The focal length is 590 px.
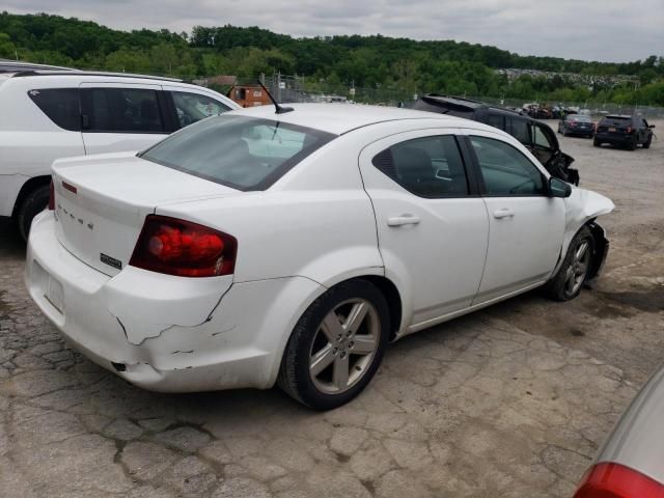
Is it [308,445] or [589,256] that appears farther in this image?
[589,256]

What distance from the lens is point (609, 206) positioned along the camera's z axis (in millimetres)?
5168

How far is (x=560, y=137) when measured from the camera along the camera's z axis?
30.1 meters

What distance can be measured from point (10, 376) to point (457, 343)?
2787 millimetres

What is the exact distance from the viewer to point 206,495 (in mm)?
2459

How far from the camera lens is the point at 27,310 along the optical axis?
4133 millimetres

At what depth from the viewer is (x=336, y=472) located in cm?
266

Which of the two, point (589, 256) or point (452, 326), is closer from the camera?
point (452, 326)

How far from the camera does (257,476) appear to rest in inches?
102

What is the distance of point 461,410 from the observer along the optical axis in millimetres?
3250

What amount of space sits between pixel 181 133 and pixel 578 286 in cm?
363

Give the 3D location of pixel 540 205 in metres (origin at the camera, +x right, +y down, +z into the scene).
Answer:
(1.51, -0.31, 4.27)

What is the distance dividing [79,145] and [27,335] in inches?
84.3

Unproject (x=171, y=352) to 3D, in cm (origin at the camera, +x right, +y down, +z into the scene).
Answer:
(-68, 44, 248)

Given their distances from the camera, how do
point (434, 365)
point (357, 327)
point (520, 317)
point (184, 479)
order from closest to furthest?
point (184, 479) → point (357, 327) → point (434, 365) → point (520, 317)

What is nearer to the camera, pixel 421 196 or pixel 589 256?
pixel 421 196

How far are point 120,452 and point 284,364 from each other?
841 millimetres

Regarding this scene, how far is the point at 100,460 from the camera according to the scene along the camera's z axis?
2621mm

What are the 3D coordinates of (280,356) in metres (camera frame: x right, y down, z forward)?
(-0.24, 0.50, 2.75)

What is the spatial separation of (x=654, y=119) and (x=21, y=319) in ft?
211

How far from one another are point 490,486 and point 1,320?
10.8ft

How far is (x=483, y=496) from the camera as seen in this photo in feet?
8.50

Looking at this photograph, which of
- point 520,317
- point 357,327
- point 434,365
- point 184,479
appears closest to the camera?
point 184,479
